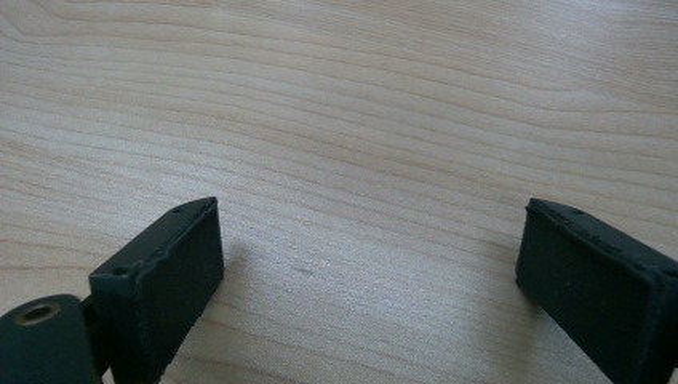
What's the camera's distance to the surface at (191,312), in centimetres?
7.4
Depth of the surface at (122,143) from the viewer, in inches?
5.0
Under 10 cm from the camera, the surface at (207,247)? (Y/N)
Y
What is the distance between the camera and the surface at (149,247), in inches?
2.6
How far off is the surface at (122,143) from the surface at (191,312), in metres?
0.085
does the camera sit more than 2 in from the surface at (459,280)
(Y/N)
Y
